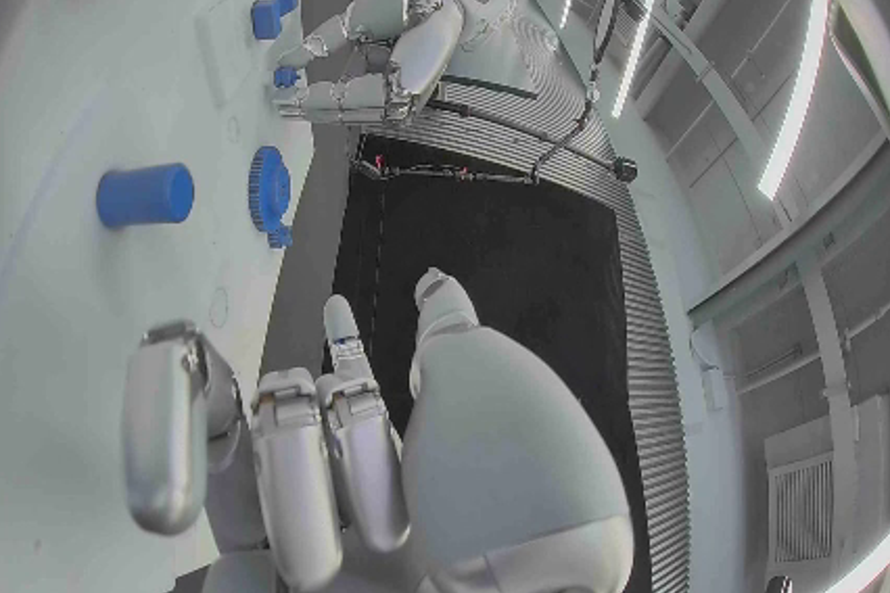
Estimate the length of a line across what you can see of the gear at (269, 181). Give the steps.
True span ≈ 6.6 cm
Edge pixels: (269, 147), (269, 239)
Apparent span = 239 − 147 = 92 px
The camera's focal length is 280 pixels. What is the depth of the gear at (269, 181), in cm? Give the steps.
Depth = focal length × true span / apparent span = 280 × 6.6 / 92 = 20.1 cm
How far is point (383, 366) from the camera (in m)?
0.93
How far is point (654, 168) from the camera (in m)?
1.94
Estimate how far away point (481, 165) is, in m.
1.11
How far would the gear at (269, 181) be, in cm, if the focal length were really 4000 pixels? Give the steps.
Depth = focal length × true span / apparent span = 4000 × 6.6 / 92 = 287.0 cm
